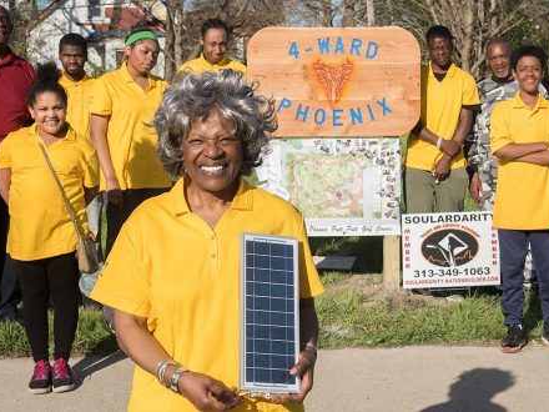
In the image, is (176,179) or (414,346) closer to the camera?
(176,179)

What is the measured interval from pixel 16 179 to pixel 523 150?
290 centimetres

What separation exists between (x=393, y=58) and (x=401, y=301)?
1.72 metres

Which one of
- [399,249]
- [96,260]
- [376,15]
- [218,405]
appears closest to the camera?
[218,405]

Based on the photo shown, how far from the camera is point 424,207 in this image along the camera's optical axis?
760cm

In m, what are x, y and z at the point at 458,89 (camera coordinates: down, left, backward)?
(-0.83, -1.31, -7.35)

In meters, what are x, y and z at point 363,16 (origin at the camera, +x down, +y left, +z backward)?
(-4.49, -2.12, -24.65)

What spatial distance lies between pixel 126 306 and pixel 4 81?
3.97 m

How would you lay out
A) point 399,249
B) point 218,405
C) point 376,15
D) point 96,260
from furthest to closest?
1. point 376,15
2. point 399,249
3. point 96,260
4. point 218,405

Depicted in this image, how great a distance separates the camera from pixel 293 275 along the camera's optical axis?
2819 millimetres

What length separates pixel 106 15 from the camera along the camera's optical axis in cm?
5220

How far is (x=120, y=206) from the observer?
266 inches

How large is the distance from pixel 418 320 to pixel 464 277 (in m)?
0.81

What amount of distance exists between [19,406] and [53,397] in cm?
20

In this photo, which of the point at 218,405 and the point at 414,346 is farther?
the point at 414,346

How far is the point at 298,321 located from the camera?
9.36 ft

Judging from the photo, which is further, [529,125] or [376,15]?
[376,15]

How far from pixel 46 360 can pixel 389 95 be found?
10.1 feet

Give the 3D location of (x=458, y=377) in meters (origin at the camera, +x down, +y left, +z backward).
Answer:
(0.94, -1.01, -5.67)

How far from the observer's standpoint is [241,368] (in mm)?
2647

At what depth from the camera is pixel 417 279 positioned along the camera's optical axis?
24.3 ft

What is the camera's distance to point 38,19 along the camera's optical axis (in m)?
30.2

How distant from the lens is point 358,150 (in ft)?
24.8
